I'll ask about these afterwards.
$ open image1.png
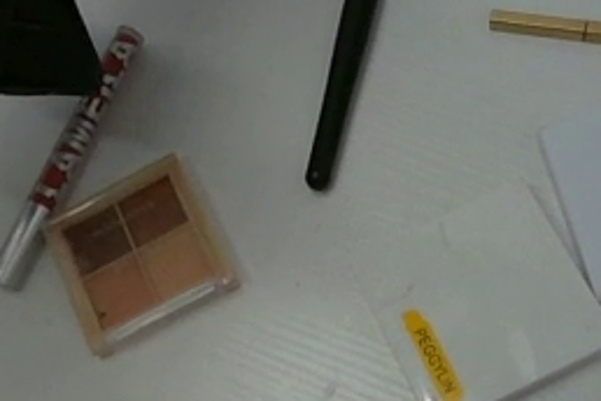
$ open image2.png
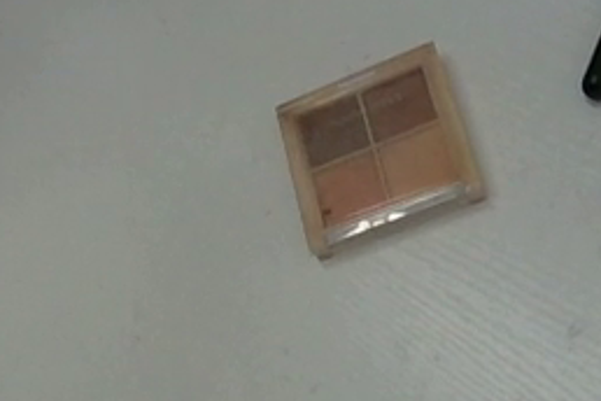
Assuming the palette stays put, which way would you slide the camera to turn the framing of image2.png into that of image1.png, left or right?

right

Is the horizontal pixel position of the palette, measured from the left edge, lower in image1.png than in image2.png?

yes

